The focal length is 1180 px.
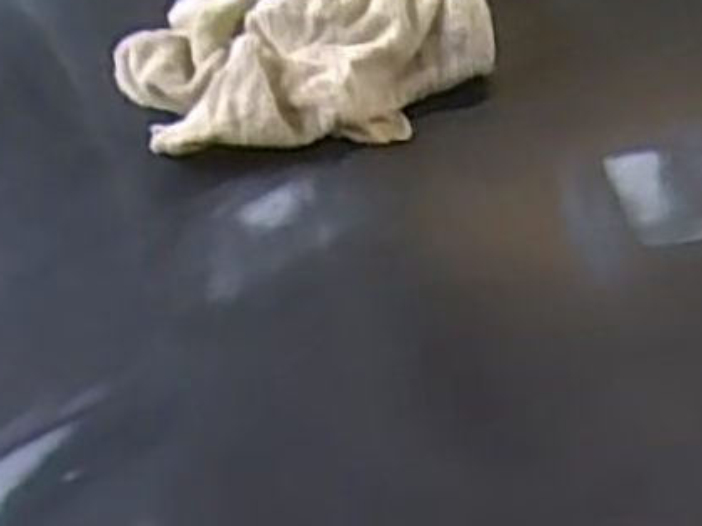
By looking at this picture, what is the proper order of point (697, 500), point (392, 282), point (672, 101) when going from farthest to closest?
1. point (672, 101)
2. point (392, 282)
3. point (697, 500)

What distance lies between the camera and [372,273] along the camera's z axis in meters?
0.673

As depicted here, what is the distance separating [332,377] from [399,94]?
207 mm

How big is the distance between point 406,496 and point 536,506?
0.067 meters

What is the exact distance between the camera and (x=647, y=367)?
630 mm

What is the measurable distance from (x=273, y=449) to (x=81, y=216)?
0.205 meters

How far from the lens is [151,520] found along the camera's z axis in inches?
23.56

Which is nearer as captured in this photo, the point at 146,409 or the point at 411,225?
the point at 146,409

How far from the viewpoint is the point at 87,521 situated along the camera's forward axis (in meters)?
0.602

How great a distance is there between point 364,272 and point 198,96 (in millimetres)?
159

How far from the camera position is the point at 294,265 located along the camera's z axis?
2.240ft

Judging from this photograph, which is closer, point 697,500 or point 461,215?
point 697,500

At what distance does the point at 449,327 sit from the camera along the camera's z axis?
645mm

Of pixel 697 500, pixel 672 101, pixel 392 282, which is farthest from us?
pixel 672 101

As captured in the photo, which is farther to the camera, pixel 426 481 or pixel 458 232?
pixel 458 232

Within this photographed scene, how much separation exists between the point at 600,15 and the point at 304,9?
21.9 centimetres

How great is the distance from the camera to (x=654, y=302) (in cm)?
65.4

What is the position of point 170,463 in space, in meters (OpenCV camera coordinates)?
(-0.094, 0.104, 0.615)

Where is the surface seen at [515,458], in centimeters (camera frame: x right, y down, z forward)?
(8.5, 10.1, 60.0)

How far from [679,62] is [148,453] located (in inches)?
17.23

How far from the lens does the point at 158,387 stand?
2.104 feet

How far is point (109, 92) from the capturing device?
77.7cm

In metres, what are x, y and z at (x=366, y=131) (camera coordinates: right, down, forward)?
(0.010, -0.081, 0.738)
